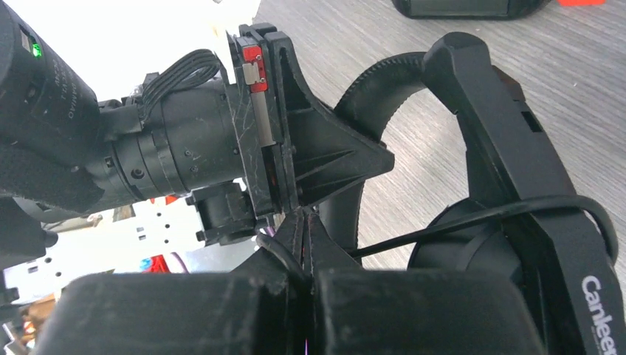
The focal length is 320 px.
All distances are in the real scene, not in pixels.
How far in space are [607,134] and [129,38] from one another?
61.3cm

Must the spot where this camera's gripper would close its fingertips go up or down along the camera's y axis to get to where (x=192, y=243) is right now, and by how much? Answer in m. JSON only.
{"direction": "down", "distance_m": 0.059}

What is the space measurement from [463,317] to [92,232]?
0.42 metres

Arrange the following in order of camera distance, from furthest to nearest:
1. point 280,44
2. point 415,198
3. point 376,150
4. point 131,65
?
point 131,65, point 415,198, point 376,150, point 280,44

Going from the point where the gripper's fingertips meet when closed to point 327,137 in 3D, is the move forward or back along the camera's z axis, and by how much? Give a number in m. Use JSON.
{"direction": "forward", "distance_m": 0.038}

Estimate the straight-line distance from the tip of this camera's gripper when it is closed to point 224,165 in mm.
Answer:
53

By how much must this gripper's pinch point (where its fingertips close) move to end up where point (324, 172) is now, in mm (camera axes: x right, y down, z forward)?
(13, -24, 51)

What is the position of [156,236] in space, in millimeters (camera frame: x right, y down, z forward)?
(-183, 66, 381)

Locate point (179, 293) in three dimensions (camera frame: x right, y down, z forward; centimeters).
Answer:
(-1.3, 1.2, 3.3)

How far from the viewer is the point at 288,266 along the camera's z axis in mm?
84

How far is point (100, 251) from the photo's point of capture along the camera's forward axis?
35.6 cm

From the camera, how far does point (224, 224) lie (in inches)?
16.31

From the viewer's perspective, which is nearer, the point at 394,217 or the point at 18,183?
the point at 18,183

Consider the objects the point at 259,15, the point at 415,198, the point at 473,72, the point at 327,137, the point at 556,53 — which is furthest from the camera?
the point at 259,15

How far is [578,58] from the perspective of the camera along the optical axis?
24.1cm

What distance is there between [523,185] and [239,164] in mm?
128

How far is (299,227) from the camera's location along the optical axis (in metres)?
0.12

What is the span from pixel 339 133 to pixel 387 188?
0.21 metres

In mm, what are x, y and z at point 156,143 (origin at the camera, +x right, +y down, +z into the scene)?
(-74, -19, 154)

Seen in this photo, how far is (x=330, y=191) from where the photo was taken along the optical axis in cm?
20.5

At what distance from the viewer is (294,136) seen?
0.583 feet

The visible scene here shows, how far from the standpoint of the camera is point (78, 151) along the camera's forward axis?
13.7cm

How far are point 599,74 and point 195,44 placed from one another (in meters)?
0.57

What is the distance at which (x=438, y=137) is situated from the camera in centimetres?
32.7

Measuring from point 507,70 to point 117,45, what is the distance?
1.797ft

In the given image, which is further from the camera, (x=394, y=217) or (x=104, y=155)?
(x=394, y=217)

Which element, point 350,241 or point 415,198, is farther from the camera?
point 415,198
